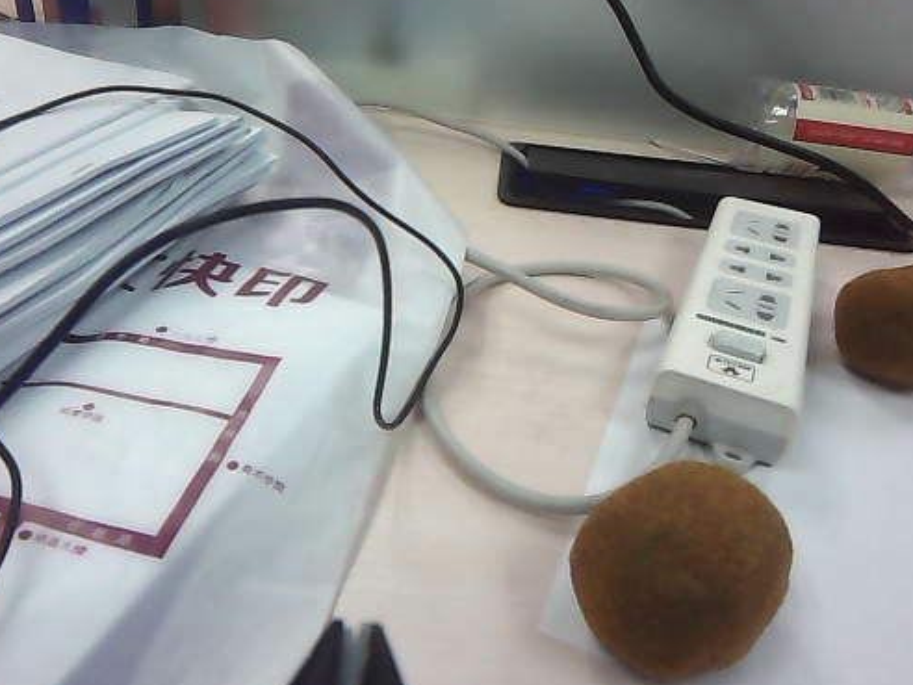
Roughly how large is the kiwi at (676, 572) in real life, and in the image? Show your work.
Actual size: about 6.7 cm
Endpoints: (619, 658), (739, 478)
Size in the image = sqrt((739 - 619)^2 + (658 - 478)^2) = 216 px
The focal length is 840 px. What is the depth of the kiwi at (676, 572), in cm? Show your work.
Depth = focal length * actual size / size in the image = 840 * 6.7 / 216 = 26.1 cm
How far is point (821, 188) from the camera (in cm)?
57.7
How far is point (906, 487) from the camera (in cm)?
34.2
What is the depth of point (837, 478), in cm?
34.4
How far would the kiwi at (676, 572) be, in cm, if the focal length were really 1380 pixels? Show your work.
Depth = focal length * actual size / size in the image = 1380 * 6.7 / 216 = 42.8 cm
